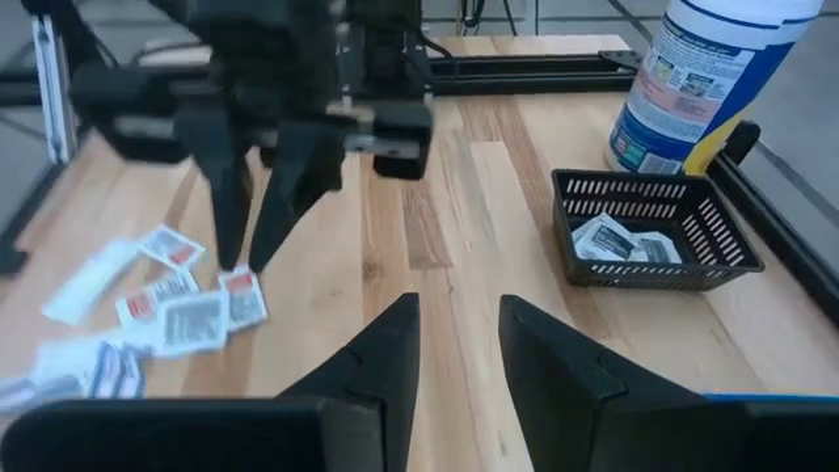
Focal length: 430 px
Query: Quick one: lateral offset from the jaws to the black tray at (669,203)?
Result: Right 23.9 centimetres
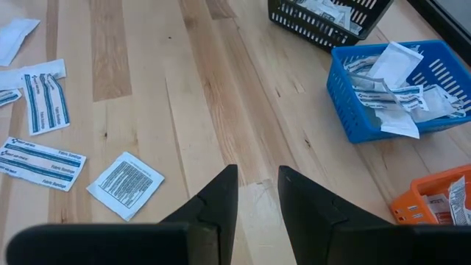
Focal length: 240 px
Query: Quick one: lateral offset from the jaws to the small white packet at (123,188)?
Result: Left 12.2 centimetres
